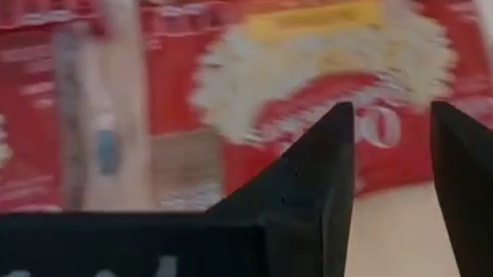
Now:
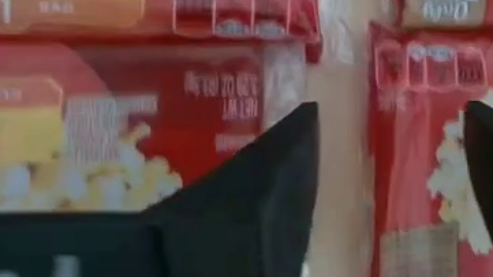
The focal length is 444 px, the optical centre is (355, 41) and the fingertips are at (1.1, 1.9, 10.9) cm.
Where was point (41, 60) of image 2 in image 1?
out of view
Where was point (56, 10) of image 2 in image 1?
out of view
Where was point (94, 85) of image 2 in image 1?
out of view
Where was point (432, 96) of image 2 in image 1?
[188, 38]
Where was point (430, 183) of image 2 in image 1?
[188, 99]
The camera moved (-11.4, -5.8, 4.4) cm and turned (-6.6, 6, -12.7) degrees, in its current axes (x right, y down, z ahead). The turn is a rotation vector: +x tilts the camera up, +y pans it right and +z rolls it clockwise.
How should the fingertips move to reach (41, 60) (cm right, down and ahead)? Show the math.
Match in image 1: out of view, so can't triangulate
Estimated depth ≈ 10.9 cm
Right of the camera = (x − centre x) × depth ÷ focal length = (41 − 355) × 10.9 ÷ 444 = -7.7 cm
Down from the camera = (y − centre y) × depth ÷ focal length = (60 − 41) × 10.9 ÷ 444 = 0.5 cm
From the fingertips = (right, down, depth) − fingertips = (-7.7, 0.5, 10.9) − (1.1, 1.9, 10.9) = (-8.8, -1.4, 0.0) cm
Would the fingertips close on that exact spot? no
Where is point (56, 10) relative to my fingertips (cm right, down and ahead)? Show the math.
Match in image 1: out of view, so can't triangulate
Estimated depth ≈ 11.1 cm
Right of the camera = (x − centre x) × depth ÷ focal length = (56 − 355) × 11.1 ÷ 444 = -7.5 cm
Down from the camera = (y − centre y) × depth ÷ focal length = (10 − 41) × 11.1 ÷ 444 = -0.8 cm
From the fingertips = (right, down, depth) − fingertips = (-7.5, -0.8, 11.1) − (1.1, 1.9, 10.9) = (-8.6, -2.7, 0.2) cm
Would the fingertips close on that exact spot? no
